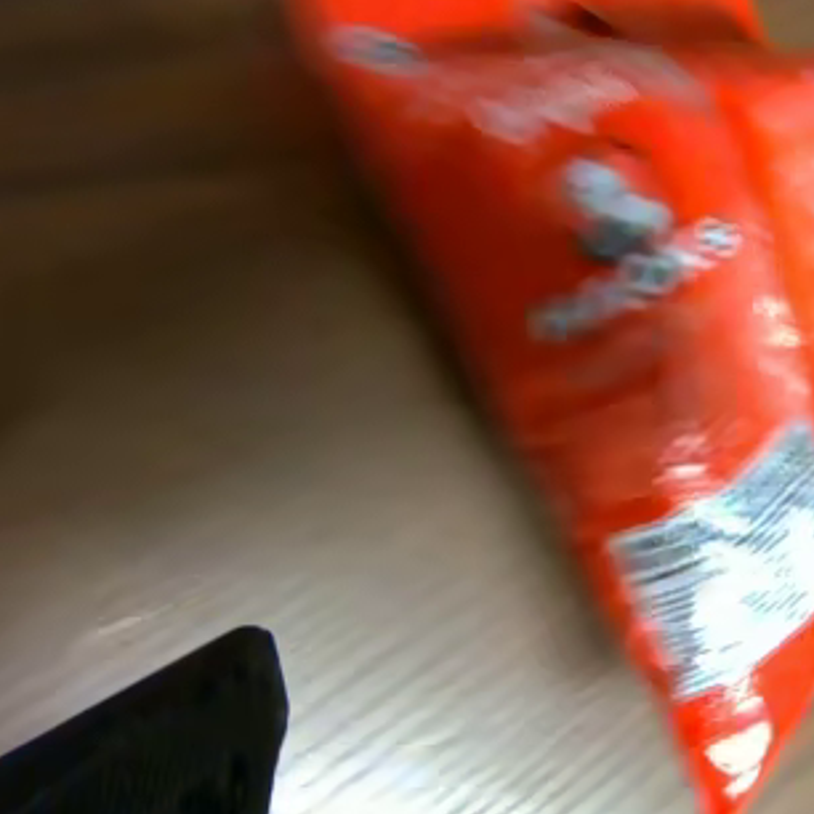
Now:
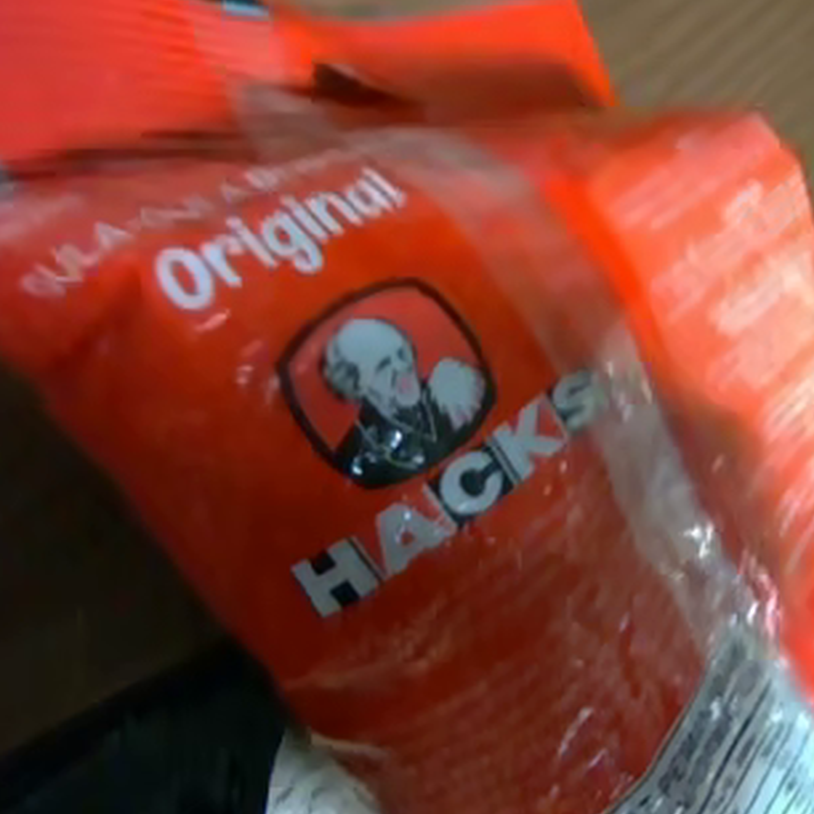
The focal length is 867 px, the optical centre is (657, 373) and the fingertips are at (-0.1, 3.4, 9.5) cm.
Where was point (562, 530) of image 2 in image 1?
[698, 318]
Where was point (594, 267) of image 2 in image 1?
[742, 152]
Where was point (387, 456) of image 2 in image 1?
[596, 247]
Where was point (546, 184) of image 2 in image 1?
[716, 93]
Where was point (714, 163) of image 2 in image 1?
out of view
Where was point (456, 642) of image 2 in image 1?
[620, 375]
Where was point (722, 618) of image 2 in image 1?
[795, 406]
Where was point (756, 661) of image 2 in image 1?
out of view
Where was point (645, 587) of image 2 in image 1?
[746, 368]
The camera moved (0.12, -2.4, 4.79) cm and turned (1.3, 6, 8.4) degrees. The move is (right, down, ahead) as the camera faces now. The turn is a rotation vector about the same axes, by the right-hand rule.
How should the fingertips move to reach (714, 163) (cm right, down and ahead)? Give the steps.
Same point in image 1: out of view, so can't triangulate
Depth by eye: about 11.1 cm
Right of the camera = (x - centre x) * depth / focal length = (714 - 657) * 11.1 / 867 = 0.7 cm
Down from the camera = (y - centre y) * depth / focal length = (163 - 373) * 11.1 / 867 = -2.7 cm
Offset = (right, down, depth) - fingertips = (0.7, -2.7, 11.1) - (-0.1, 3.4, 9.5) = (0.8, -6.1, 1.6) cm
Would closing now pinch that exact spot? no
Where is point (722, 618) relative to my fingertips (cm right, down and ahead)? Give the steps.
Same point in image 1: (795, 406)
Lens distortion: small
Corrected for the turn = (795, 406) rotated by (-1.3, -6, -8.4) degrees = (708, 411)
Disparity in y = 411 - 618 = -207 px
Pixels from centre = 411 - 373 = 38 px
Depth = (focal length * move down - pixels from centre * move ahead) / disparity = (867 * (-2.4) - 38 * 4.79) / (-207) = (-2080.8 - 182.02) / (-207) = -2262.82 / (-207) = 10.9 cm
Right of the camera = (x - centre x) * depth / focal length = (722 - 657) * 10.9 / 867 = 0.8 cm
Down from the camera = (y - centre y) * depth / focal length = (618 - 373) * 10.9 / 867 = 3.1 cm
Offset = (right, down, depth) - fingertips = (0.8, 3.1, 10.9) - (-0.1, 3.4, 9.5) = (0.9, -0.3, 1.4) cm
Would closing now pinch that exact spot? maybe
